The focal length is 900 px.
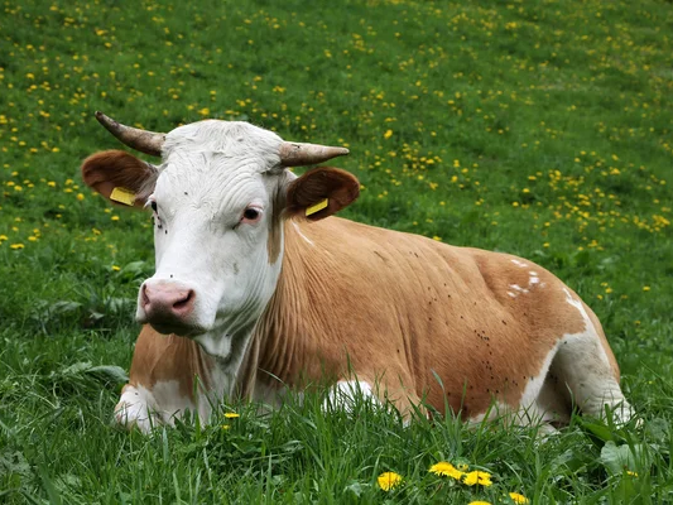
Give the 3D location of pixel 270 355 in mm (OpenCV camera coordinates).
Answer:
(-318, 499, 4350)

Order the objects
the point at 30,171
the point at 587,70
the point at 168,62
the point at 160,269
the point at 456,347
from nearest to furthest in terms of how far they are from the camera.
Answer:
the point at 160,269 → the point at 456,347 → the point at 30,171 → the point at 168,62 → the point at 587,70

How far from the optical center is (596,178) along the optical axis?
14.6 meters

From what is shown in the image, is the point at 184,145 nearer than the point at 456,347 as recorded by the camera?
Yes

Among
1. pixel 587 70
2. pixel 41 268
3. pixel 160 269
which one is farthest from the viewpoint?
pixel 587 70

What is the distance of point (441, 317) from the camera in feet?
17.2

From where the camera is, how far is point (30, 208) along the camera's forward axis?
9.61 metres

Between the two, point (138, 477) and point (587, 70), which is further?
point (587, 70)

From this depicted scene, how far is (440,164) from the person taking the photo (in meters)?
13.6

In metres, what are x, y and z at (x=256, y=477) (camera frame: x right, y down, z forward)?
(-0.28, 0.79, 3.15)

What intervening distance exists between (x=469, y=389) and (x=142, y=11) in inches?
558

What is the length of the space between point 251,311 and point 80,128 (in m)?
8.81

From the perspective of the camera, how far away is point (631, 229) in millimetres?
12740

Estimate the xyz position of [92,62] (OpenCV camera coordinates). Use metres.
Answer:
(-3.93, -3.06, 14.52)

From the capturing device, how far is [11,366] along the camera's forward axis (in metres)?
4.79

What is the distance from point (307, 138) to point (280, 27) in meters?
5.87

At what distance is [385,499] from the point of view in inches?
108

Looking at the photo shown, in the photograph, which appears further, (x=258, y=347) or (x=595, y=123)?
(x=595, y=123)

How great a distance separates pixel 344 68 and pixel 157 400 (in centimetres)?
1335

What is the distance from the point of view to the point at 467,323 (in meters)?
5.33

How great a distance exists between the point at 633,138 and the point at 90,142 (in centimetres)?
1008

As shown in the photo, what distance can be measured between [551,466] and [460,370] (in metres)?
1.92

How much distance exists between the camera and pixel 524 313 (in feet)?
18.7
